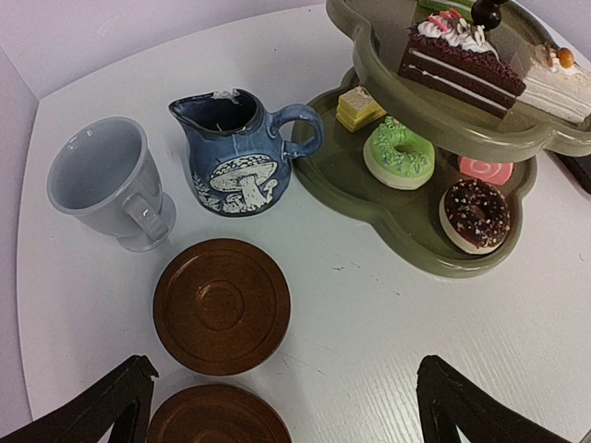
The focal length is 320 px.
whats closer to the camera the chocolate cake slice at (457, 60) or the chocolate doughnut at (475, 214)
The chocolate cake slice

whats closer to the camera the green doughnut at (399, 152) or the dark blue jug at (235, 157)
The dark blue jug

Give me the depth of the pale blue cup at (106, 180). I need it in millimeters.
233mm

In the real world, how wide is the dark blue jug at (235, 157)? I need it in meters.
0.113m

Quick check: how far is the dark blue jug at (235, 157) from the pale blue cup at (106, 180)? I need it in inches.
4.5in

